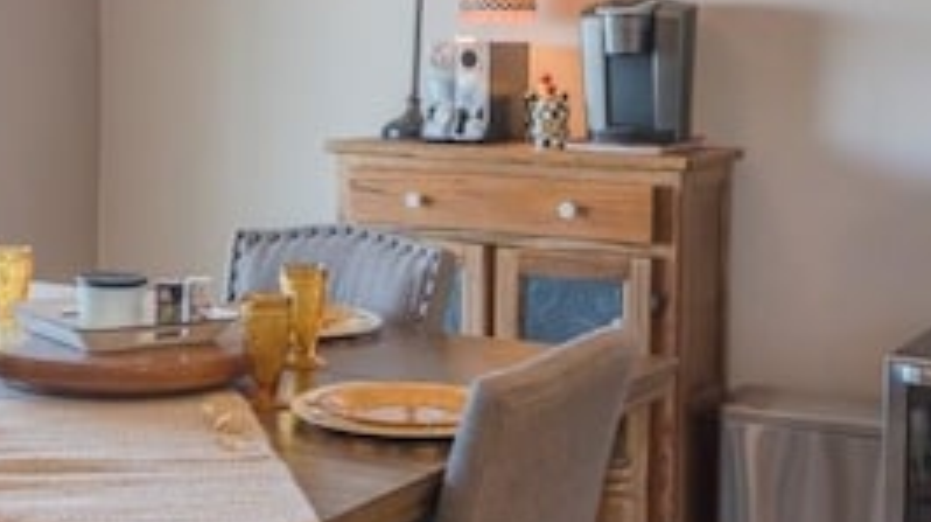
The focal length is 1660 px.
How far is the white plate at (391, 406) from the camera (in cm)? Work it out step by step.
Edge pixels: (290, 408), (464, 412)
Real size ~ 23.8 cm
Apparent size = sqrt((464 - 290)**2 + (412 - 408)**2) = 174 px
Depth = focal length * real size / apparent size = 1660 * 23.8 / 174 = 227.1 cm
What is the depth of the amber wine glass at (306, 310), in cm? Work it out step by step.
Edge pixels: (303, 262), (306, 371)
Real size ~ 16.4 cm
Apparent size = sqrt((306 - 303)**2 + (371 - 262)**2) = 109 px
Depth = focal length * real size / apparent size = 1660 * 16.4 / 109 = 249.8 cm
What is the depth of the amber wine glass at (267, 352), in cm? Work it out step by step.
Edge pixels: (266, 292), (269, 410)
Real size ~ 16.6 cm
Apparent size = sqrt((269 - 266)**2 + (410 - 292)**2) = 118 px
Depth = focal length * real size / apparent size = 1660 * 16.6 / 118 = 233.5 cm
